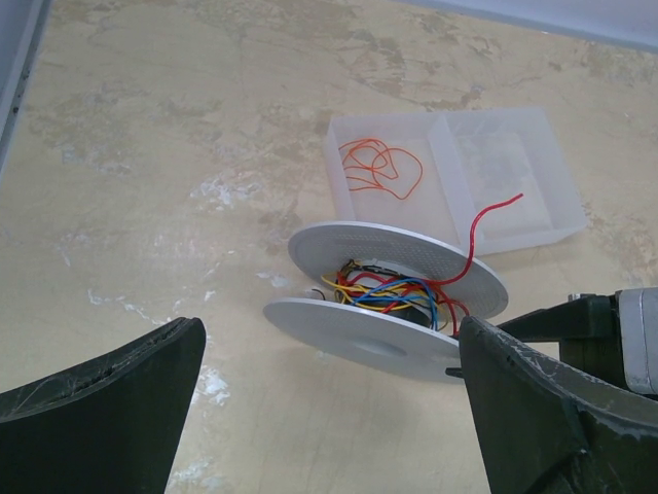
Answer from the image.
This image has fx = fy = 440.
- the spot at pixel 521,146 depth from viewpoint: 60 cm
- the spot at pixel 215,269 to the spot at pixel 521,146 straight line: 44 cm
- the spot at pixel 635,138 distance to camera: 65 cm
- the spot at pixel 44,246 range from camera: 45 cm
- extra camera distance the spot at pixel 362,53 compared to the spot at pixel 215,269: 14 cm
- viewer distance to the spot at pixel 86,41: 54 cm
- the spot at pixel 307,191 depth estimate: 52 cm
